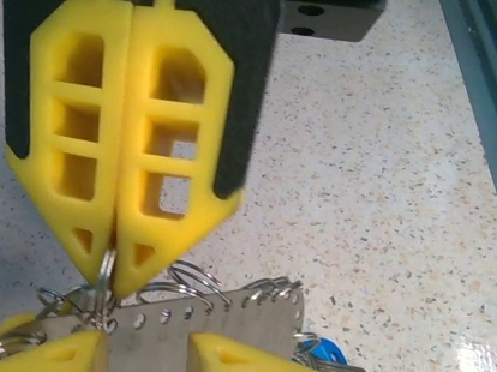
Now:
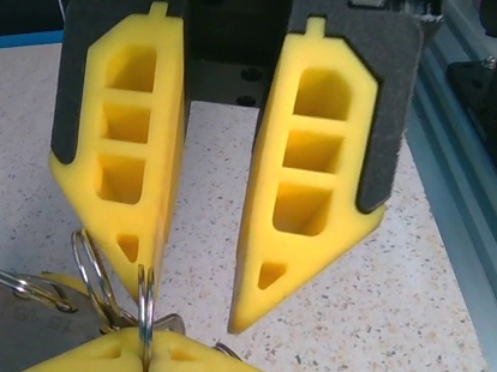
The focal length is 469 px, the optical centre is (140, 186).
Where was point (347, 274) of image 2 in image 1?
[389, 217]
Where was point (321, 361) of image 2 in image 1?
[356, 304]
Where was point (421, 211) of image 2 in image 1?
[474, 157]
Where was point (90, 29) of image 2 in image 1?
moved
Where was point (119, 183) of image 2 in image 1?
moved
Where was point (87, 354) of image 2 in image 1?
on the gripper
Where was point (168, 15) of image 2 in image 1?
moved
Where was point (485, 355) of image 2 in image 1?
out of view
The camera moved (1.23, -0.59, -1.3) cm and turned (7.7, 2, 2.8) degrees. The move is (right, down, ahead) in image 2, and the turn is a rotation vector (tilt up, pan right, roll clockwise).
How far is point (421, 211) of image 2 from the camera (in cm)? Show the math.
Match in image 1: (474, 157)
Lens distortion: too large to triangulate
Estimated depth ≈ 33.2 cm
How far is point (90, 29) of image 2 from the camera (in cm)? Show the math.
Match in image 1: it moved, so can't triangulate
Estimated depth ≈ 10.1 cm
